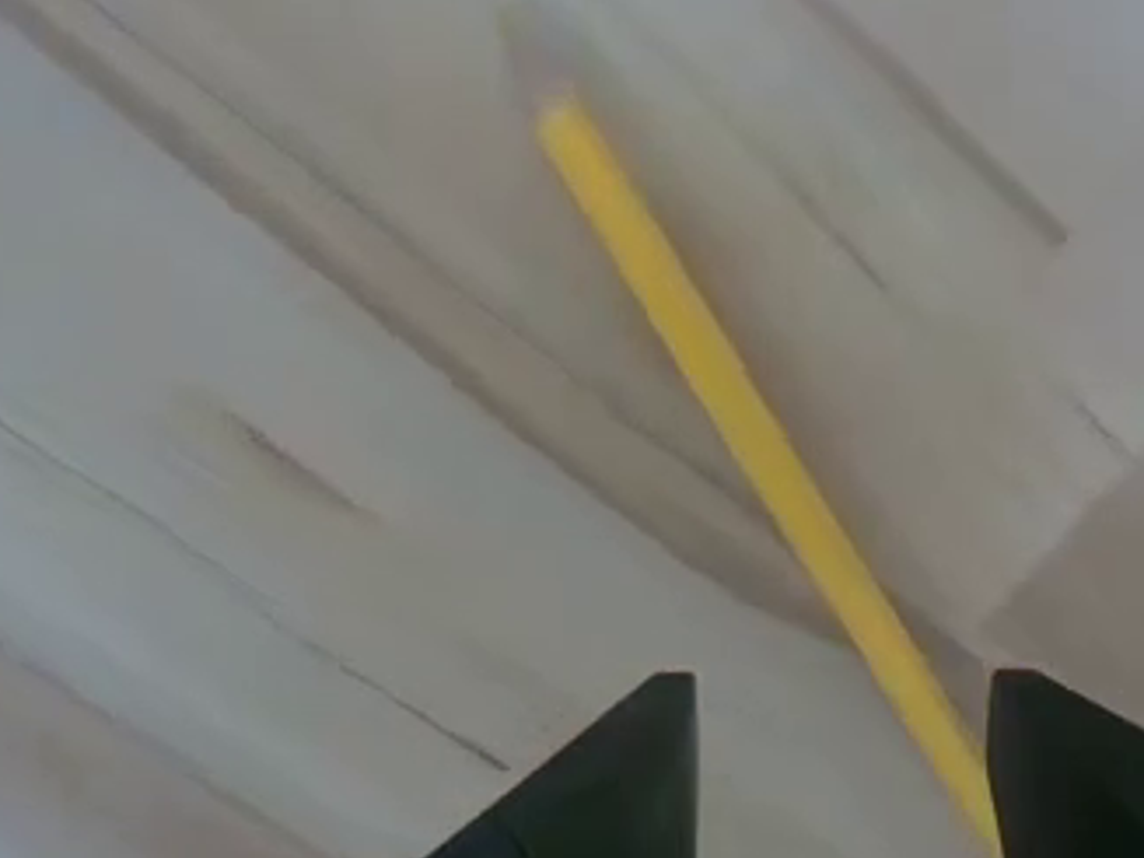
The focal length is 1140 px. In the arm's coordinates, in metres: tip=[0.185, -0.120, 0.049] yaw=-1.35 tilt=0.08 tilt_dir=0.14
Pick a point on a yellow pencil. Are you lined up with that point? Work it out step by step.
Yellow pencil: pixel (729, 432)
Where the gripper would land: (802, 525)
Gap right in the picture ~ -0.011 m
Gap up in the picture ~ 0.014 m
Picture right, in the arm's axes = (cos(yaw), sin(yaw)) = (cos(-1.35), sin(-1.35)) = (0.219, -0.976)
Picture up, in the arm's axes = (-sin(yaw), cos(yaw)) = (0.976, 0.219)
Move = gap right * picture right + gap up * picture up = -0.011 * (0.219, -0.976) + 0.014 * (0.976, 0.219) = (0.011, 0.014) m
Goal = tip + move = (0.185, -0.120) + (0.011, 0.014) = (0.196, -0.106) m
Length of the move = sqrt(0.011**2 + 0.014**2) = 0.018 m
Lined up (within 0.02 m)? 0.018 < 0.02, so yes
